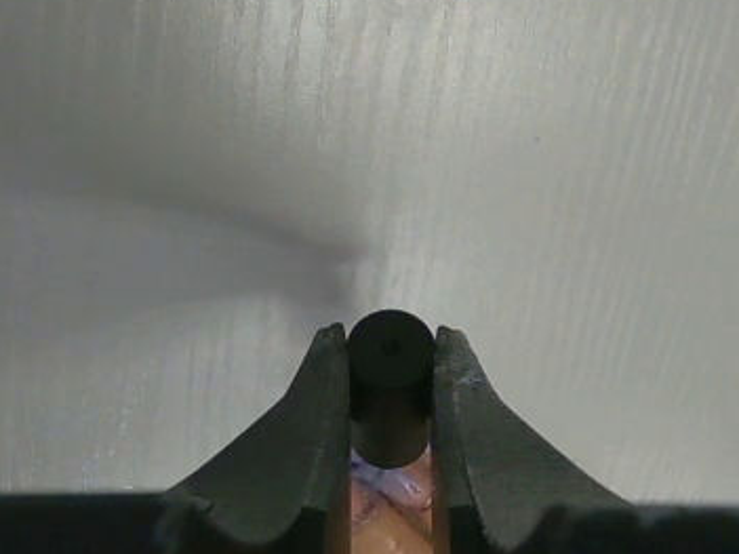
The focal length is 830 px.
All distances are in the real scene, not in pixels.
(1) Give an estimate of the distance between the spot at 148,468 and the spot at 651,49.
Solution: approx. 13 centimeters
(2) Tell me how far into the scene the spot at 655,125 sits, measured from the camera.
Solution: approx. 17 centimeters
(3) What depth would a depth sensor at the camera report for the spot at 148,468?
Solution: approx. 17 centimeters
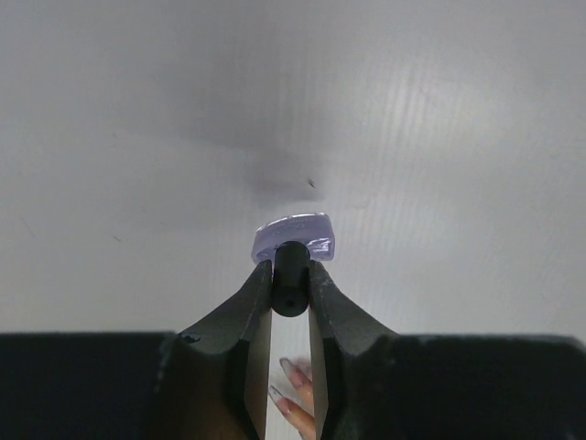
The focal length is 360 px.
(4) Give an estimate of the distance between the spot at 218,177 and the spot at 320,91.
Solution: approx. 8 centimeters
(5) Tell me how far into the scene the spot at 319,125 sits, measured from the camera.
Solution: approx. 19 centimeters
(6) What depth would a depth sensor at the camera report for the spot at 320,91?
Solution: approx. 18 centimeters
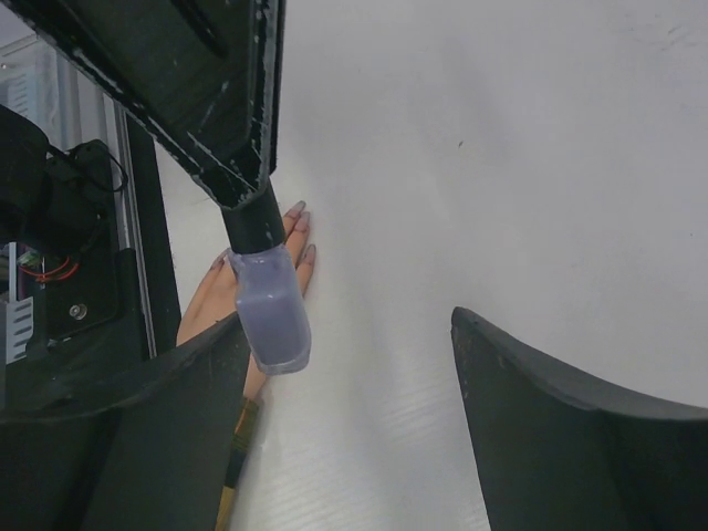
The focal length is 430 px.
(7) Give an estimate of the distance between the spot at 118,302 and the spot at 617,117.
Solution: approx. 45 centimeters
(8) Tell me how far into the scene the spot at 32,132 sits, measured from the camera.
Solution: approx. 31 centimeters
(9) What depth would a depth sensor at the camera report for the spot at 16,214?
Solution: approx. 31 centimeters
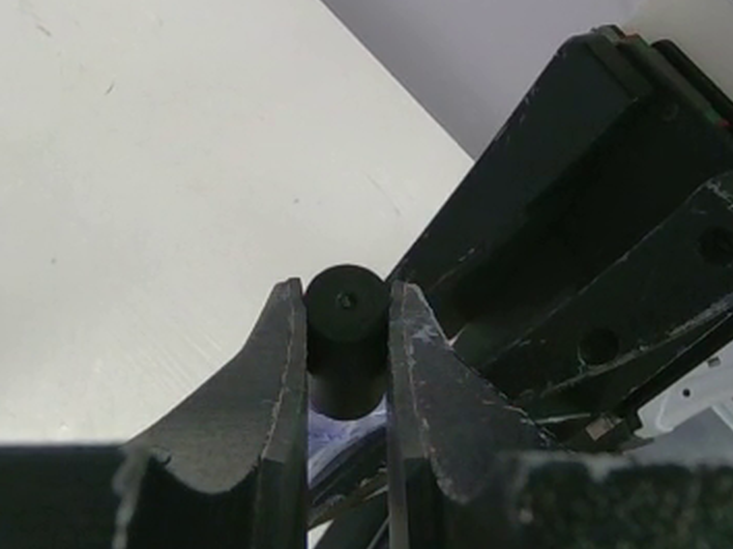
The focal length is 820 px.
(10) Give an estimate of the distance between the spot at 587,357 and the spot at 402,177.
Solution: approx. 60 centimeters
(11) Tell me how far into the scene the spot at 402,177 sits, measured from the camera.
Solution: approx. 77 centimeters
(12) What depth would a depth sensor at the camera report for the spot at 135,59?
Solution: approx. 66 centimeters
